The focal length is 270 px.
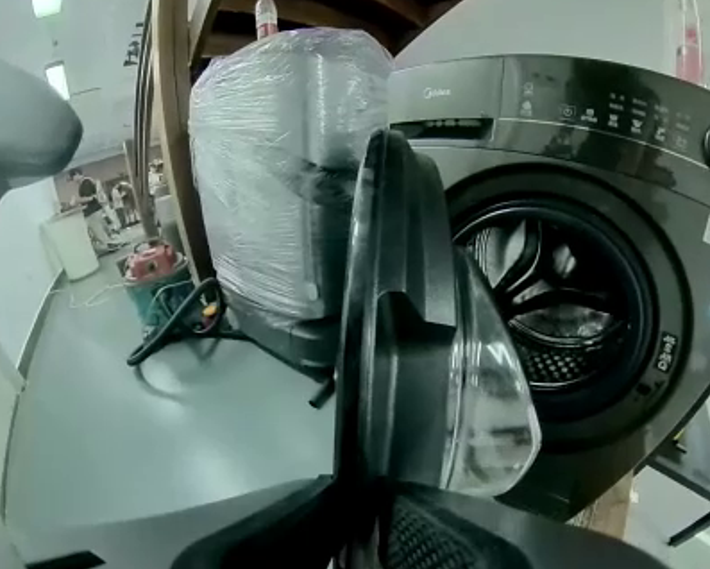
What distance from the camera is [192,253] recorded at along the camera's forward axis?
1393mm

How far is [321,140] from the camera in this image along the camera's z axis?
2.315ft

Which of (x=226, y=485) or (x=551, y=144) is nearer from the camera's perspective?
(x=551, y=144)

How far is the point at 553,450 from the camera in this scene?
37.9 centimetres

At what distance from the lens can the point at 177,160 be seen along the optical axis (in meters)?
1.22

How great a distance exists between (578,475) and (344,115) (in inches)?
39.52

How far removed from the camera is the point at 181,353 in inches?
42.72

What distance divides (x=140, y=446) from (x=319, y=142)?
3.575 ft

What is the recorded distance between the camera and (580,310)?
0.65m

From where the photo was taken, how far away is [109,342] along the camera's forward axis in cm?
118.5

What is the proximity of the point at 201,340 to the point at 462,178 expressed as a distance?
124.6 centimetres

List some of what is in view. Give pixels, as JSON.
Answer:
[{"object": "washer", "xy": [614, 122]}]

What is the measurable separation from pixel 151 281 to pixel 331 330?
847 mm

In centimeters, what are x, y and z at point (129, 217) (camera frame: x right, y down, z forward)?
(-326.3, -114.7, 338.8)

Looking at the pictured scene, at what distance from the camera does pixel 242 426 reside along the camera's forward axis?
74.8 cm

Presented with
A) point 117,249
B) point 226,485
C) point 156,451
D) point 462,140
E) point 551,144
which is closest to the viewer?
point 551,144

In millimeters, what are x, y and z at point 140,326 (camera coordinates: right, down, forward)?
(-1222, 181, 1298)

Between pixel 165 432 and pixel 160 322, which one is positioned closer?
pixel 165 432
